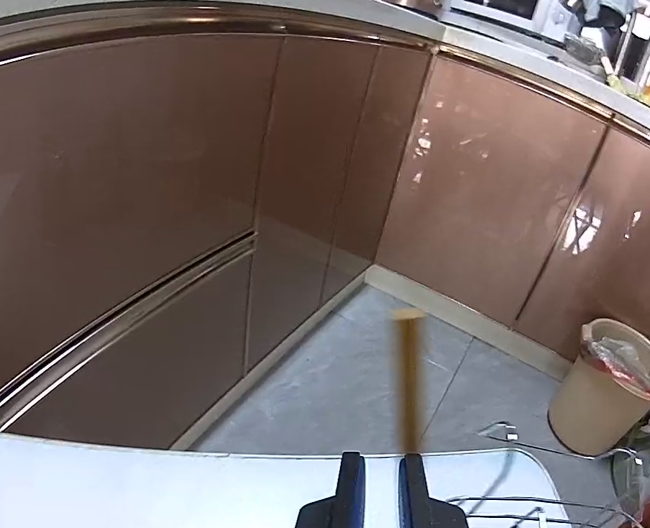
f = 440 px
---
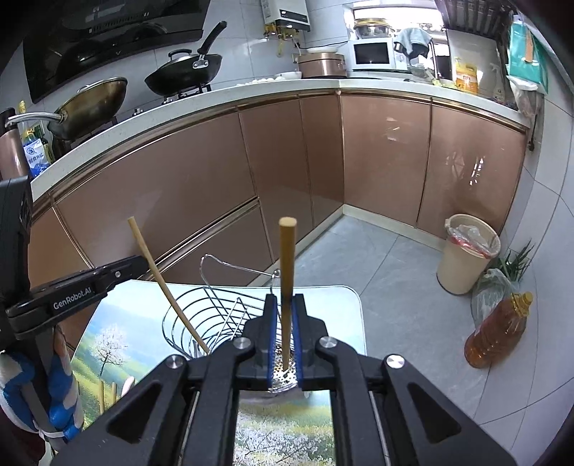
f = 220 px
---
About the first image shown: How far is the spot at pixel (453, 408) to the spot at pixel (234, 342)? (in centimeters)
55.8 cm or so.
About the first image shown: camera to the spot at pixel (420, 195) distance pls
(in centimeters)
Roughly 115.8 cm from the viewpoint.
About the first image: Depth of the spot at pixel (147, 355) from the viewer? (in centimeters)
It's roughly 55.7 cm from the lens.
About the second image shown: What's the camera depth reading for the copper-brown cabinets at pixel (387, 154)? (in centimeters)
Looks like 89.3 cm.
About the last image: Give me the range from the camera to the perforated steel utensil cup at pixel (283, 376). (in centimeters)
Approximately 17.0 cm.
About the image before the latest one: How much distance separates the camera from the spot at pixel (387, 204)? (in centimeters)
I'd say 119.7 cm.
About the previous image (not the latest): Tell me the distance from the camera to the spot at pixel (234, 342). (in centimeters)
Somewhere near 77.3 cm.
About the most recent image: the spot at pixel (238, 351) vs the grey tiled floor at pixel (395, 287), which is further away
The grey tiled floor at pixel (395, 287) is the more distant one.
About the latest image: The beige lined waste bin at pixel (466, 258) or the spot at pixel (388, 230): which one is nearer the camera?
The beige lined waste bin at pixel (466, 258) is closer to the camera.
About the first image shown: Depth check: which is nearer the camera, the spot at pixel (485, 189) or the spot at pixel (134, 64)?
The spot at pixel (134, 64) is closest.
